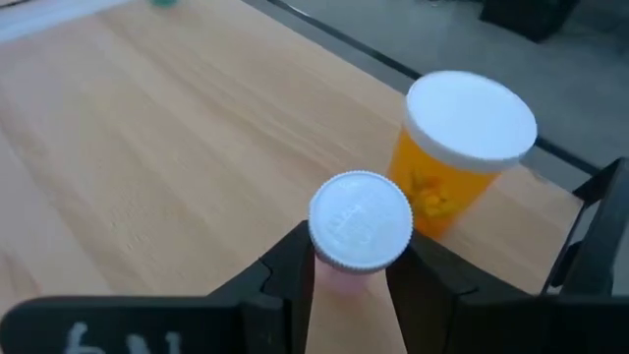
| width of the white cap at (470, 124) (centimetres) | 4.2 |
| the white cap at (470, 124) z-depth (centimetres) | 10.5 |
